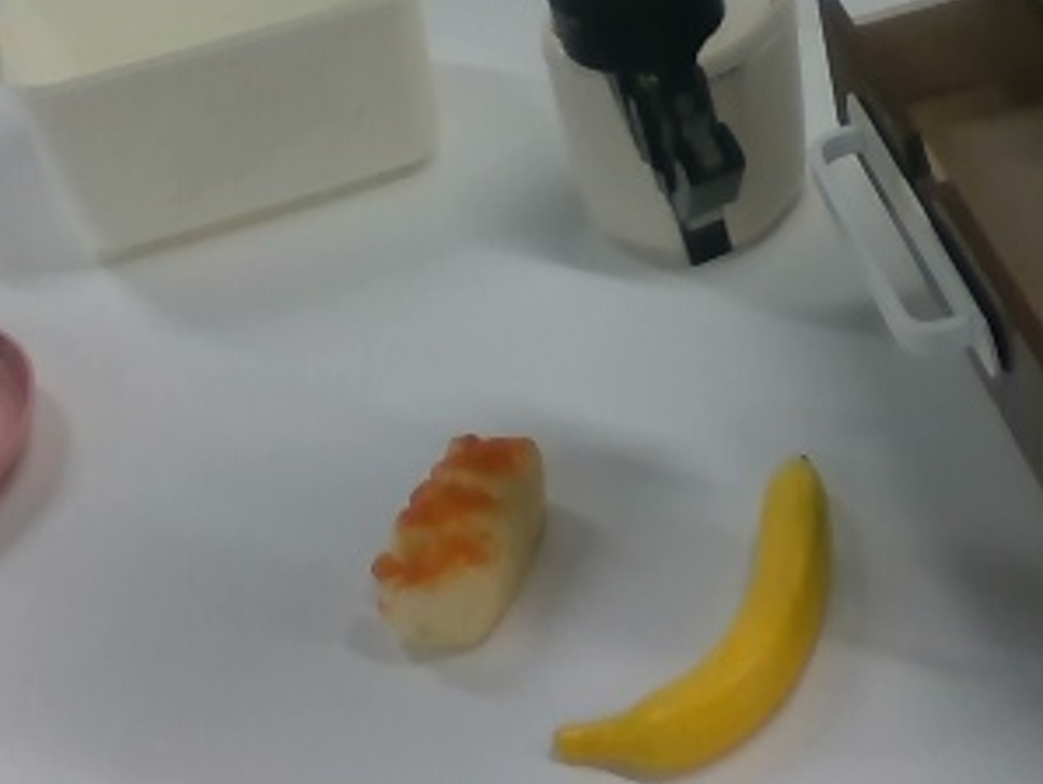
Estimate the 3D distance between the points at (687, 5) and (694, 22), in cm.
1.0
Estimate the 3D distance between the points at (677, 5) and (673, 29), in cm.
1.1
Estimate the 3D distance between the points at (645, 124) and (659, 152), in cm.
1.8
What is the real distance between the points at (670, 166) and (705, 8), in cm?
8.5
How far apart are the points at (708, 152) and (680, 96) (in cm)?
2.7
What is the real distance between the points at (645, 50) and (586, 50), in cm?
2.7
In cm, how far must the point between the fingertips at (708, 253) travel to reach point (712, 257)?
1.3
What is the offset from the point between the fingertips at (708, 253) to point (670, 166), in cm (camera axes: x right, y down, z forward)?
-1.7, -4.2, -5.1
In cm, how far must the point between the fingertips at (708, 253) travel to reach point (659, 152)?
7.9
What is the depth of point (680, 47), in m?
0.895
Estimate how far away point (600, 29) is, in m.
0.887
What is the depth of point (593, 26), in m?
0.887
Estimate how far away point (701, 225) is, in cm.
97.3
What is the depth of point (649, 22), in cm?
88.4
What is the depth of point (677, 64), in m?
0.897
